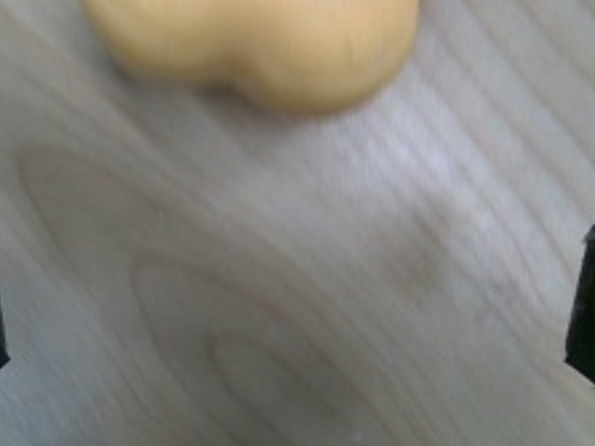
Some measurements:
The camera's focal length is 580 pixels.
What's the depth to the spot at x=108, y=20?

Close to 3.2 inches.

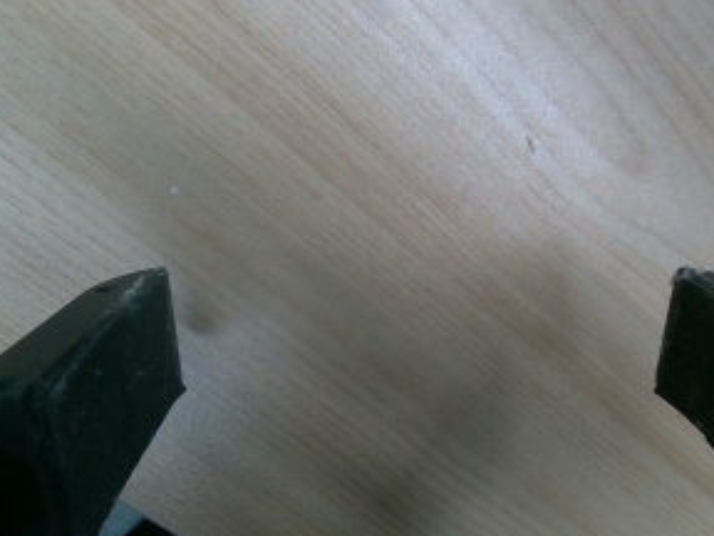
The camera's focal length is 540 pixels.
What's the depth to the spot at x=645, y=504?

Close to 4.8 inches.

